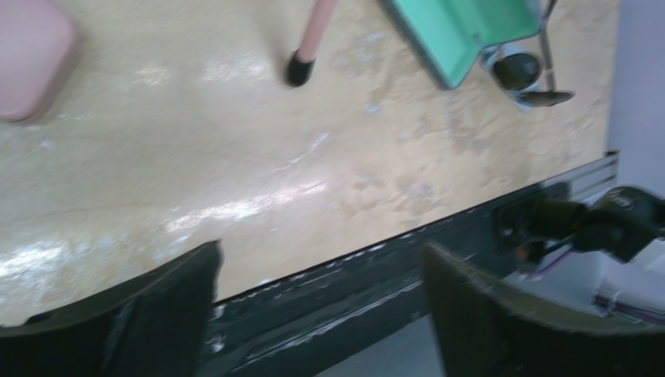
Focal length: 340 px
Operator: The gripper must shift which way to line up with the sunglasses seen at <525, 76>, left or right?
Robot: right
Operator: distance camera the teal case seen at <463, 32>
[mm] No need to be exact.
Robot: 376
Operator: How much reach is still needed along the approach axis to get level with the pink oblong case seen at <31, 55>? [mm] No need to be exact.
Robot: 90
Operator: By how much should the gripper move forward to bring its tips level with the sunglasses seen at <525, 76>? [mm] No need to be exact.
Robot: 292
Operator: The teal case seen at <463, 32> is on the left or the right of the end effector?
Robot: right
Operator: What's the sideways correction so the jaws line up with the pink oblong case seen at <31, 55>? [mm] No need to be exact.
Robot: 153 to the left
